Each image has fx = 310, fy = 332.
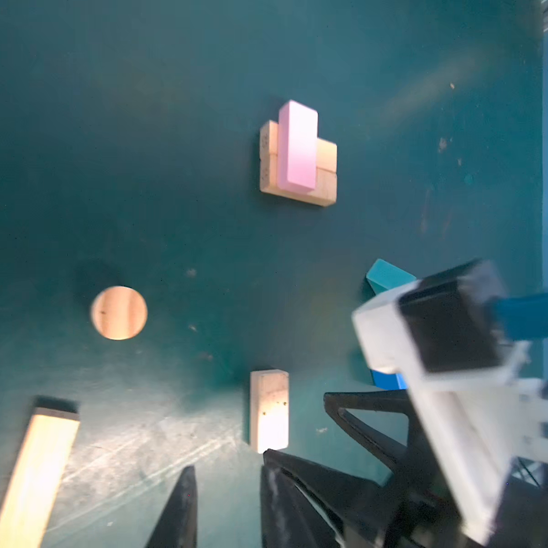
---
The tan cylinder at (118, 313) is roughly three centimetres across.
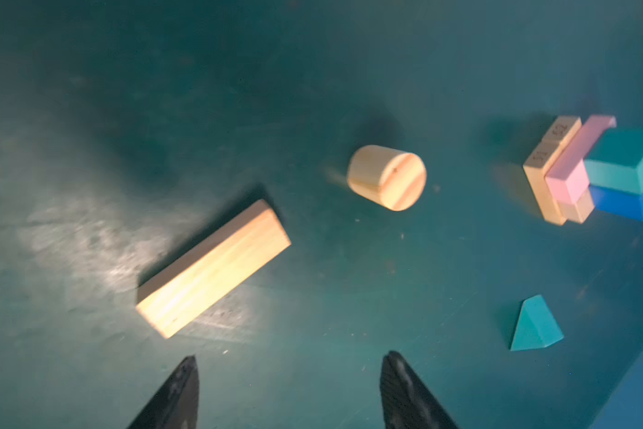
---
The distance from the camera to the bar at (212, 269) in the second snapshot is fifteen centimetres.
